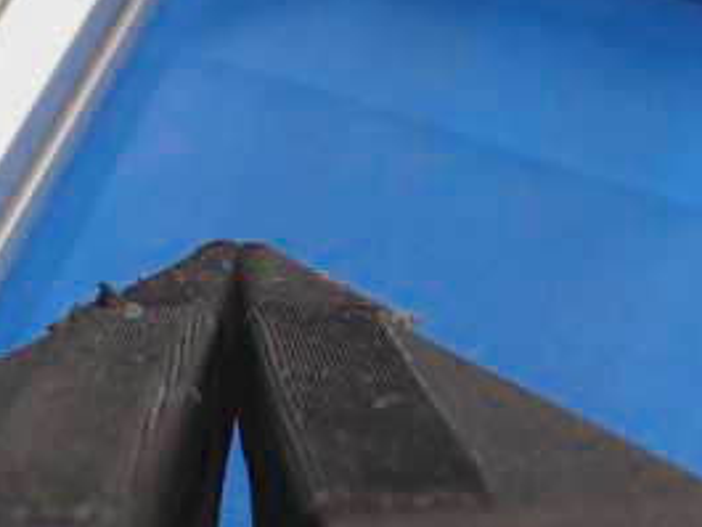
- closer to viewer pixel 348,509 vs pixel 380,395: pixel 348,509
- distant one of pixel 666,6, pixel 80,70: pixel 666,6
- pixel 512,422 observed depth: 10 cm
